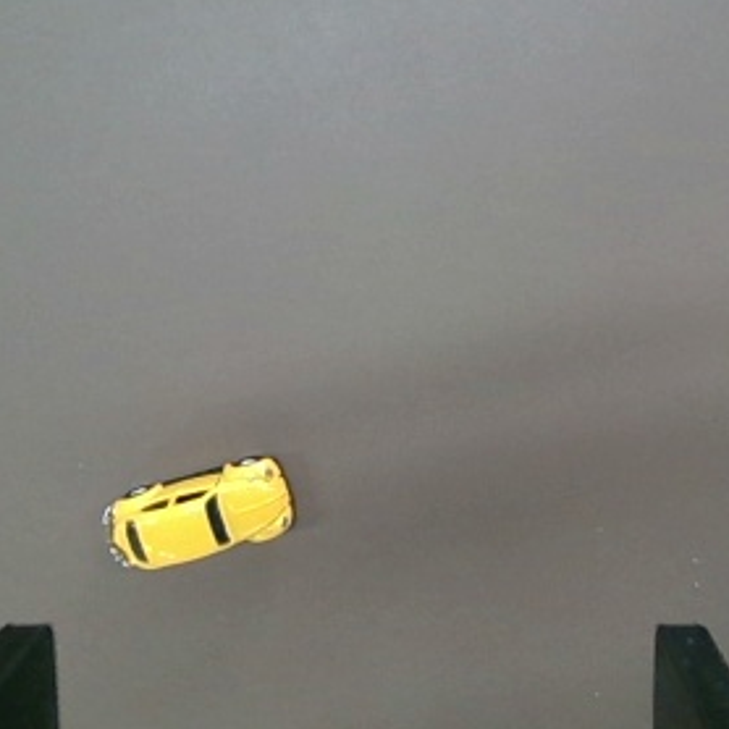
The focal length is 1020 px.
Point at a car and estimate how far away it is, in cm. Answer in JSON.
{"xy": [184, 520], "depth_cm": 58.1}
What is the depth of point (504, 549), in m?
0.615
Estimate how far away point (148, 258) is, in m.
0.592
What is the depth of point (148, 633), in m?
0.625
